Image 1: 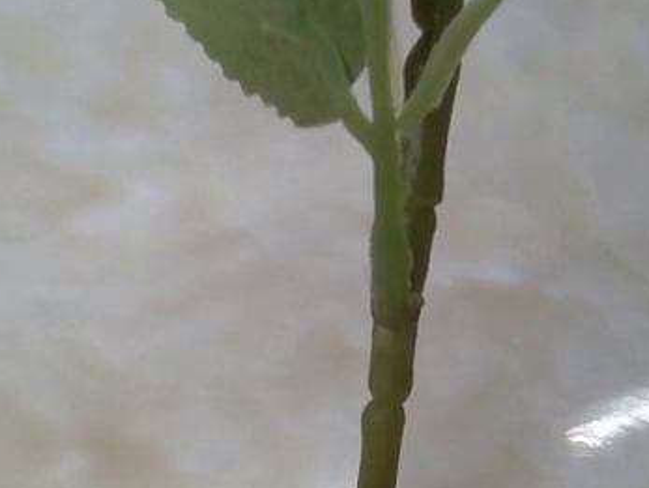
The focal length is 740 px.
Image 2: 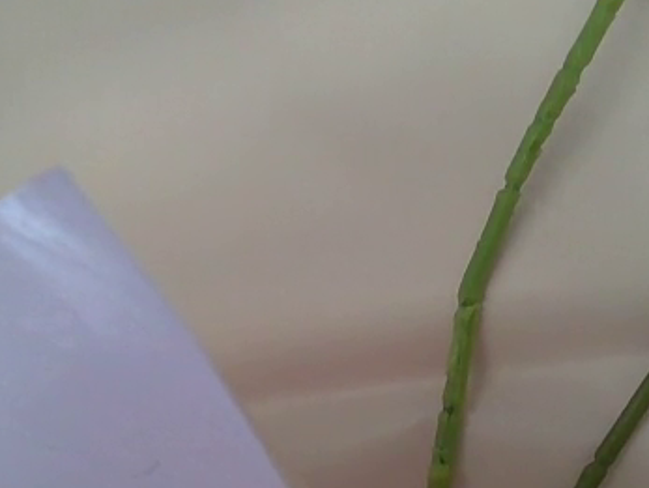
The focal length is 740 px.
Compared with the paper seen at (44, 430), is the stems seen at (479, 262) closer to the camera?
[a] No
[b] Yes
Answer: b
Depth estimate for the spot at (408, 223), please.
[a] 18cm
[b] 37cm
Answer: a
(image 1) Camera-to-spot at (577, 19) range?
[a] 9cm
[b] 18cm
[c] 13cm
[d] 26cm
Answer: d
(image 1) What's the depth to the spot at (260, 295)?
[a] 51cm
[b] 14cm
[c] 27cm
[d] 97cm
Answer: c
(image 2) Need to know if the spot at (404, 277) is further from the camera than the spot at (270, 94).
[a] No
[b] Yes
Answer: a
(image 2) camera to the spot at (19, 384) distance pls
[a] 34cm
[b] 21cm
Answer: b
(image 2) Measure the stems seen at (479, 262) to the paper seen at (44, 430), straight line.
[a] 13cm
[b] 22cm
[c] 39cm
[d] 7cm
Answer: a
